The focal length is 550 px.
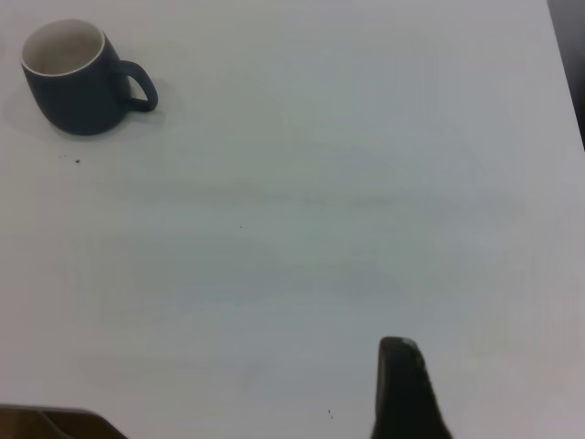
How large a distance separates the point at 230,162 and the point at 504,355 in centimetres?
31.2

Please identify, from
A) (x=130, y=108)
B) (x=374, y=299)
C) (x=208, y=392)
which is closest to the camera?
(x=208, y=392)

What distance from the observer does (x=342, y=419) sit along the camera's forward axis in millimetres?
444

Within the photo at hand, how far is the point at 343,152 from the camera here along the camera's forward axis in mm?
572

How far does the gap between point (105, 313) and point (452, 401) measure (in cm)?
30.2

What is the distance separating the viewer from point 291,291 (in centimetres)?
49.8

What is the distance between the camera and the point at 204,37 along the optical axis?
2.164 ft

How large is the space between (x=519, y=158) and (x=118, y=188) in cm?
40.3

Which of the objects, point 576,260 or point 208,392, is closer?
point 208,392

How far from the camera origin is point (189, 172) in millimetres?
565

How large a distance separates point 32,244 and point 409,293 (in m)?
0.35

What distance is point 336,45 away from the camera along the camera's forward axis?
0.65 meters

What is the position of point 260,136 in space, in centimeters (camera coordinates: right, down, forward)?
(-2.8, -9.2, 58.5)

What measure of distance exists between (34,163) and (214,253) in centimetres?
21.8

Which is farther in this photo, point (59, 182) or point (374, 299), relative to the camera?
point (59, 182)

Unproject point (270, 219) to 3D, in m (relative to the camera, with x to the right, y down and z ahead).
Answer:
(-0.017, -0.005, 0.535)

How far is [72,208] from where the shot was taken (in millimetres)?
547

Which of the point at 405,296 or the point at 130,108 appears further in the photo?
the point at 130,108

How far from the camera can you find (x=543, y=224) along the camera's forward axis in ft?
1.72

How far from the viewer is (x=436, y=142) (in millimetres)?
575

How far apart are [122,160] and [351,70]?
26.9cm

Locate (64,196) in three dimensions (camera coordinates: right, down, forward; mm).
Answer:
(-220, -28, 554)

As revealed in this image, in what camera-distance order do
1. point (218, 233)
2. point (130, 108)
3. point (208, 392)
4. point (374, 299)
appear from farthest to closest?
point (130, 108)
point (218, 233)
point (374, 299)
point (208, 392)
